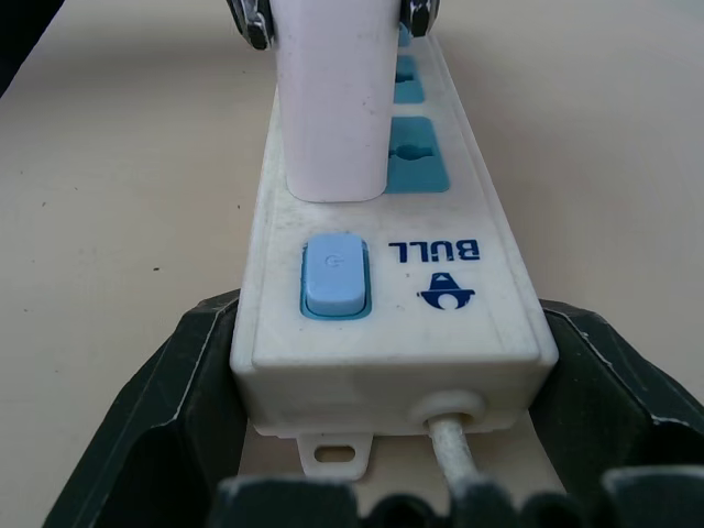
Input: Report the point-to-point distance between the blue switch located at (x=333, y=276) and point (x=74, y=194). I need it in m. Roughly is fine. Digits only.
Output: 0.12
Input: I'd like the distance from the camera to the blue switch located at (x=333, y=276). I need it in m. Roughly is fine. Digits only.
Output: 0.08
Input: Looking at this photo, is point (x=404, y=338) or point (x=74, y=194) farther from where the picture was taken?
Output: point (x=74, y=194)
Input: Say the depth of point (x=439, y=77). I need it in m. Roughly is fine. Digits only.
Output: 0.14
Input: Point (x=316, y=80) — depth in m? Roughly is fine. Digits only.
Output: 0.08
